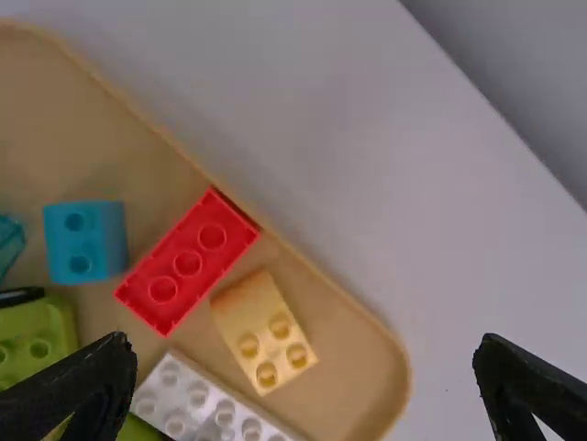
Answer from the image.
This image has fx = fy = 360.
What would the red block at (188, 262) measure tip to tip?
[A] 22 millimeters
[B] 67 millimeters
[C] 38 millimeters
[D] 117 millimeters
[B]
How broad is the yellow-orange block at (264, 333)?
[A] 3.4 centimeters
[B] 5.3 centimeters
[A]
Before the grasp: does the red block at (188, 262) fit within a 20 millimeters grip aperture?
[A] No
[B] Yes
[A]
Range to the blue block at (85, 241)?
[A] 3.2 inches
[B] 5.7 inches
[B]
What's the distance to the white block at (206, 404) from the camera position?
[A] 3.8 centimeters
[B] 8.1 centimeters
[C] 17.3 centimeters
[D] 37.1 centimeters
[C]
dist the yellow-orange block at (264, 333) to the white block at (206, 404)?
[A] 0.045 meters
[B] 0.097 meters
[A]
